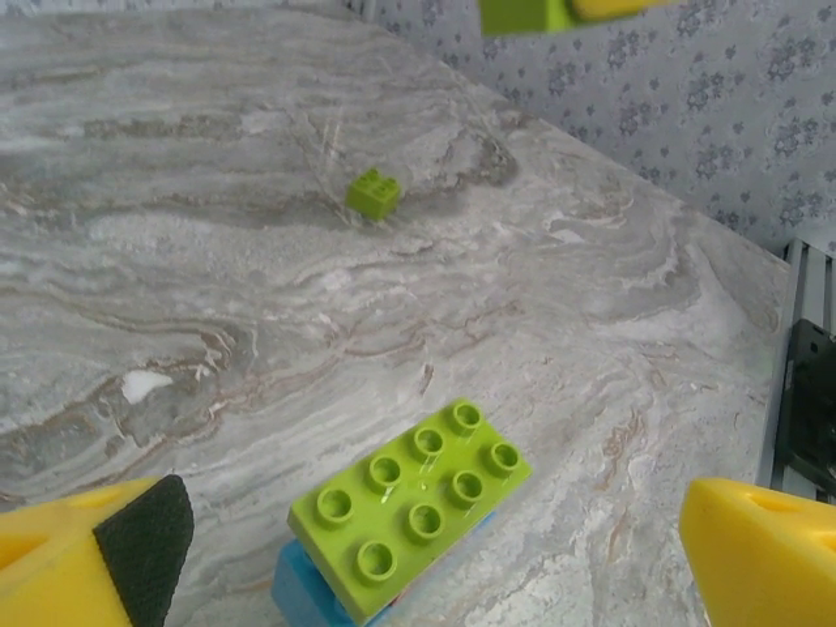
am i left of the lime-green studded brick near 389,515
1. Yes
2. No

2. No

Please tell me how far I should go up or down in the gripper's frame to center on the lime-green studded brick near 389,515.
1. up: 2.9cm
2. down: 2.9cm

2. down: 2.9cm

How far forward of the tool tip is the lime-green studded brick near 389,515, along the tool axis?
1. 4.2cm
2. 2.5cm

2. 2.5cm

